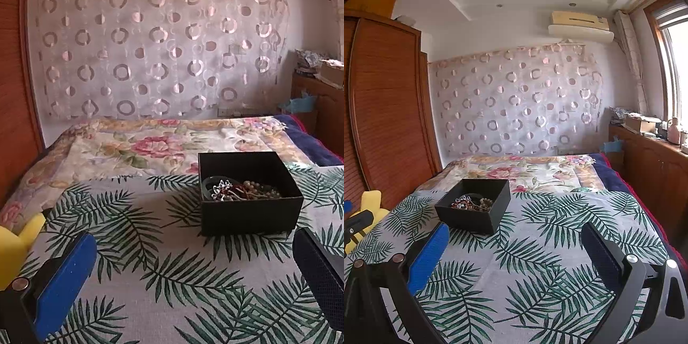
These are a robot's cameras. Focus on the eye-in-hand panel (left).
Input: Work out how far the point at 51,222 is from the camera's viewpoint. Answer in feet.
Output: 1.1 feet
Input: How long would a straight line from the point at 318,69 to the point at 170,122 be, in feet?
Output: 4.6 feet
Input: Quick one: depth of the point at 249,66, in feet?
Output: 6.5 feet
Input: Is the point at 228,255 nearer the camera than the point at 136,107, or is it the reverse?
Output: the point at 228,255
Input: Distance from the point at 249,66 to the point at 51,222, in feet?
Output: 6.9 feet
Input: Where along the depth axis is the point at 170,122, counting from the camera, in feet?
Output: 4.8 feet
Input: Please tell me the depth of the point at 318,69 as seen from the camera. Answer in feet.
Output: 5.5 feet
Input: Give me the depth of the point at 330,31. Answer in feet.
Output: 5.4 feet
